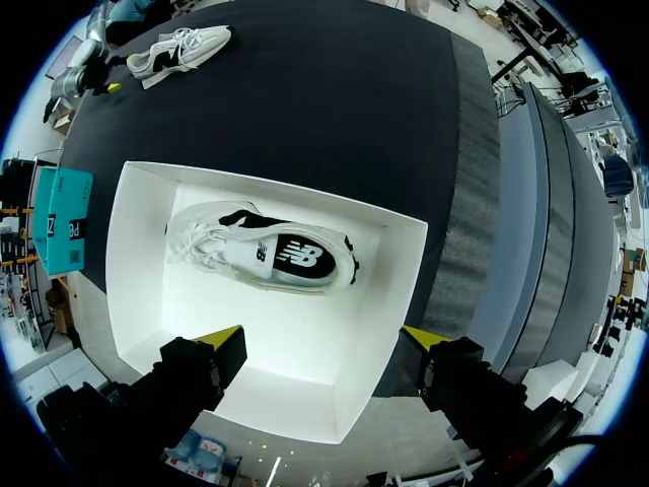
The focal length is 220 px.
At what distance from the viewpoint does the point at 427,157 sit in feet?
1.032

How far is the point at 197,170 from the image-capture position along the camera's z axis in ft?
0.607

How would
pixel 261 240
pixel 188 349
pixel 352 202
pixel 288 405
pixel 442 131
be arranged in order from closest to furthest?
pixel 188 349
pixel 352 202
pixel 261 240
pixel 288 405
pixel 442 131

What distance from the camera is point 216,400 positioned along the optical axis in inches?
2.40

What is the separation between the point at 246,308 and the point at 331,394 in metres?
0.211

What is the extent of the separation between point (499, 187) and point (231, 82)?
1.924ft

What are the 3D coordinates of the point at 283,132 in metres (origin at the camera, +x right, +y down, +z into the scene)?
(-0.065, -0.191, 0.311)

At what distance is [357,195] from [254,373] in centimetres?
35.0

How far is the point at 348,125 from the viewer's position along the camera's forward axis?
0.311 m

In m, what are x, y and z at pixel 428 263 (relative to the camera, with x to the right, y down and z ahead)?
(0.176, 0.024, 0.326)

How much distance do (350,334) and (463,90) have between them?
1.861ft

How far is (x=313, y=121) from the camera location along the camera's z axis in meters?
0.310

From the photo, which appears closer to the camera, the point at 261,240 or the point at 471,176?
the point at 261,240

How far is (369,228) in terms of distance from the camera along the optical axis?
31.9 cm

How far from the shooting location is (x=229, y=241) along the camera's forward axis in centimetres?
24.4

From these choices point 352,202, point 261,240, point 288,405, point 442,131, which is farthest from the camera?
point 442,131

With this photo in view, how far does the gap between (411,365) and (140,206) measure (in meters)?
0.373

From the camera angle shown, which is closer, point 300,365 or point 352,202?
point 352,202

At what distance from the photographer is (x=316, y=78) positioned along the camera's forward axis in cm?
30.3

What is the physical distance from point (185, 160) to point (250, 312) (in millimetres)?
302

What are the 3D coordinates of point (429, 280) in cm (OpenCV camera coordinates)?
(18.0, 5.4, 32.9)

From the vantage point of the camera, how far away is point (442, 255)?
1.072 feet
